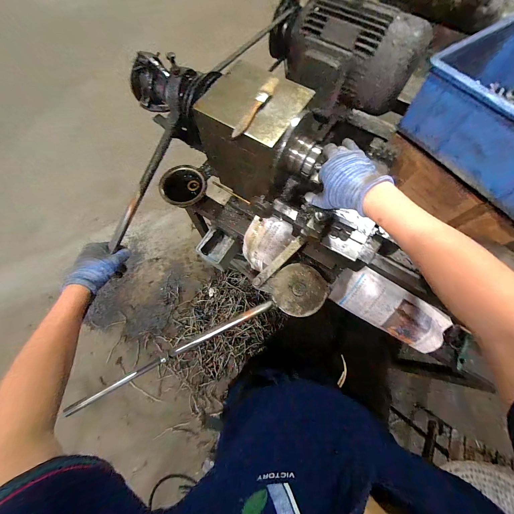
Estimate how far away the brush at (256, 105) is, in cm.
40.6
